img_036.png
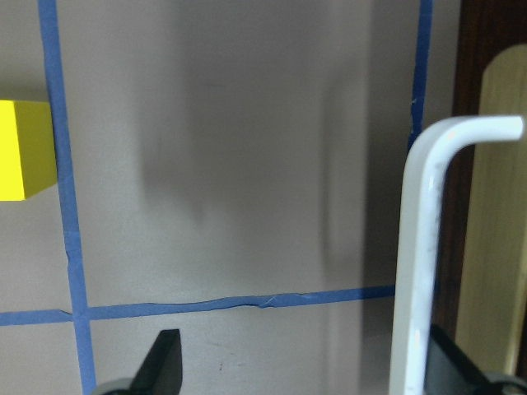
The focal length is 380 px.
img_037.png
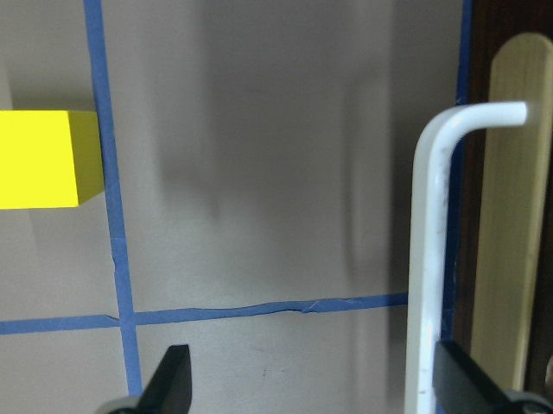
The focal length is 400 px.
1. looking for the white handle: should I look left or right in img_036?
Right
